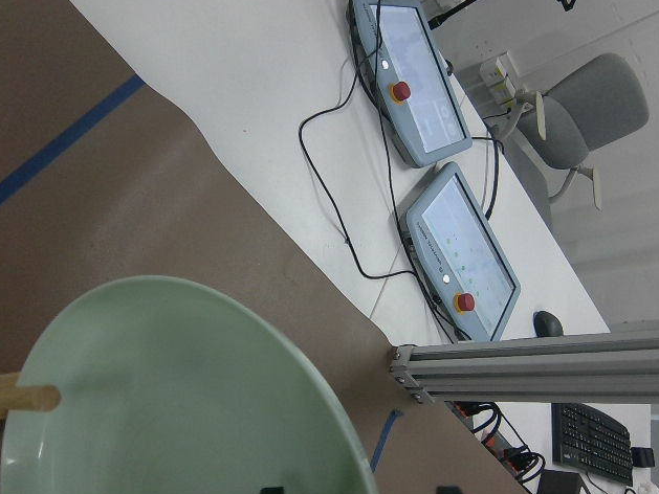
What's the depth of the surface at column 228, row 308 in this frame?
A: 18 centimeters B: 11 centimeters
A

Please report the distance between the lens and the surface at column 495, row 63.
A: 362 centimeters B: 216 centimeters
B

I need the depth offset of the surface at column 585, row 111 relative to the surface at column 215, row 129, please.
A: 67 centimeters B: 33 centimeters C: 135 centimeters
C

